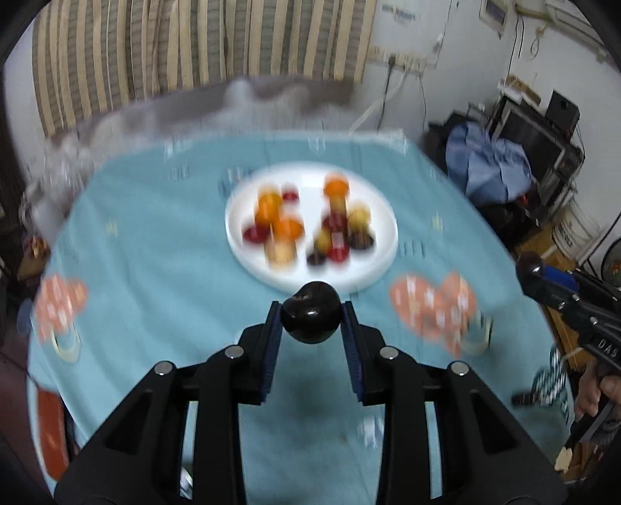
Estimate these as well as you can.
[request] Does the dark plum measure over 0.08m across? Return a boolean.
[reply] False
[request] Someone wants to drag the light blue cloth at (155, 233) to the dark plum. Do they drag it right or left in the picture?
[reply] right
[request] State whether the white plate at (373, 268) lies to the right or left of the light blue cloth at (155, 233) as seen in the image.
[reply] right
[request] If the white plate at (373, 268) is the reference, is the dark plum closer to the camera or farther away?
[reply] closer
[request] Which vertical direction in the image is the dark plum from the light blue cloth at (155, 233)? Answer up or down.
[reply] down
